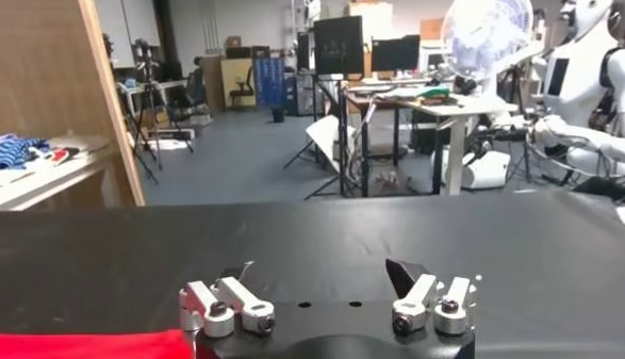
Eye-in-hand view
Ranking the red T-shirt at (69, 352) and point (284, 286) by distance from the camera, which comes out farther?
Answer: point (284, 286)
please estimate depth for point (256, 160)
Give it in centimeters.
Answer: 384.8
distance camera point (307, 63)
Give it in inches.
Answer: 115.7
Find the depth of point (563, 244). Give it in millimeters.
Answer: 450
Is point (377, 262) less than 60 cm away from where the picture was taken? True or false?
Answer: true
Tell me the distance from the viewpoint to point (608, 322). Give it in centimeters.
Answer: 32.5
